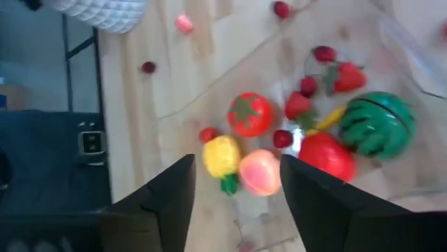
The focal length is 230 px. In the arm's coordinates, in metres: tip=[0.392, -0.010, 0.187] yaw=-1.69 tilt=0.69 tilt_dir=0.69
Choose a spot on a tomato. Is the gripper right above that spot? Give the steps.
Tomato: pixel (251, 113)
Where the gripper would land: (304, 154)
Offset right in the image ≈ -0.056 m
Offset up in the image ≈ 0.045 m
Image right, in the arm's axes = (cos(yaw), sin(yaw)) = (cos(-1.69), sin(-1.69)) = (-0.119, -0.993)
Image up, in the arm's axes = (-sin(yaw), cos(yaw)) = (0.993, -0.119)
Move = offset right × image right + offset up × image up = -0.056 × (-0.119, -0.993) + 0.045 × (0.993, -0.119) = (0.051, 0.050) m
Goal = tip + move = (0.392, -0.010) + (0.051, 0.050) = (0.443, 0.040) m
Length of the move = √(0.051² + 0.050²) = 0.071 m
Lined up (within 0.02 m)? 0.071 ≥ 0.02, so no
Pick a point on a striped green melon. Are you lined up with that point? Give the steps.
Striped green melon: pixel (377, 125)
Where the gripper would land: (304, 154)
Offset right in the image ≈ 0.062 m
Offset up in the image ≈ 0.027 m
Image right, in the arm's axes = (cos(yaw), sin(yaw)) = (cos(-1.69), sin(-1.69)) = (-0.119, -0.993)
Image up, in the arm's axes = (-sin(yaw), cos(yaw)) = (0.993, -0.119)
Move = offset right × image right + offset up × image up = 0.062 × (-0.119, -0.993) + 0.027 × (0.993, -0.119) = (0.019, -0.065) m
Goal = tip + move = (0.392, -0.010) + (0.019, -0.065) = (0.411, -0.075) m
Length of the move = √(0.019² + (-0.065)²) = 0.068 m
Lined up (within 0.02 m)? 0.068 ≥ 0.02, so no
